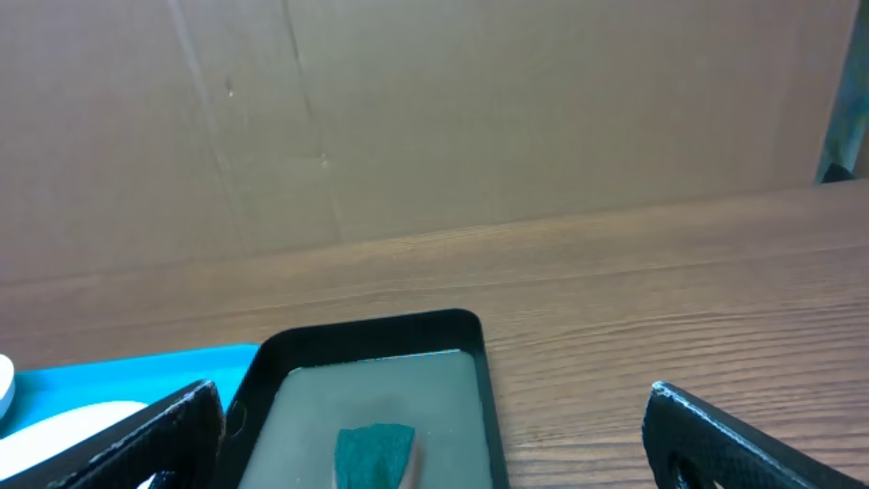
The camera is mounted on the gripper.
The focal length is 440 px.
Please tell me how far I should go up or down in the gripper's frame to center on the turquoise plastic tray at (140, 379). down 22.0 cm
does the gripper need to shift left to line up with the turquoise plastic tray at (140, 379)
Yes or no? yes
